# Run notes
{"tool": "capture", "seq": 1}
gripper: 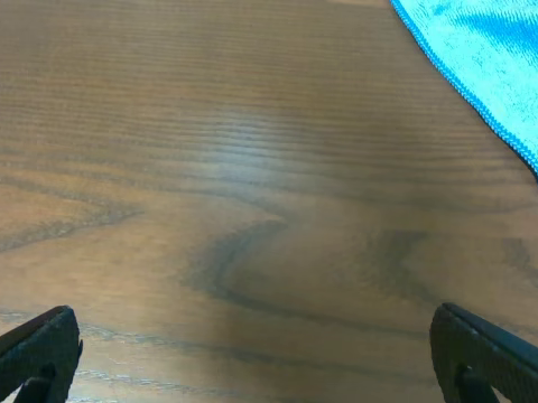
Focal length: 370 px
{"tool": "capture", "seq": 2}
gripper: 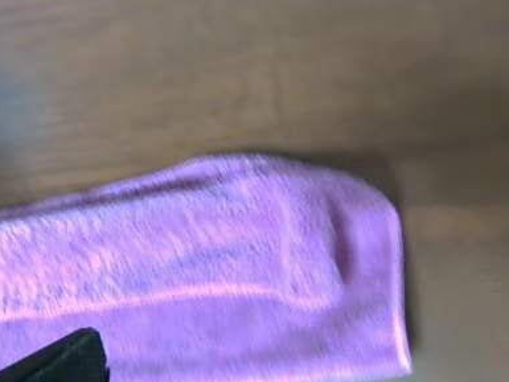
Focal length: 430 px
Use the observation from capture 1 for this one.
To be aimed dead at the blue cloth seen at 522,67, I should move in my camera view up.
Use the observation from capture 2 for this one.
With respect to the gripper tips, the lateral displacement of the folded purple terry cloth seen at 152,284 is 83 mm left.
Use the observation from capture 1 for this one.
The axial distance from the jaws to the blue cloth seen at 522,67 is 193 mm.
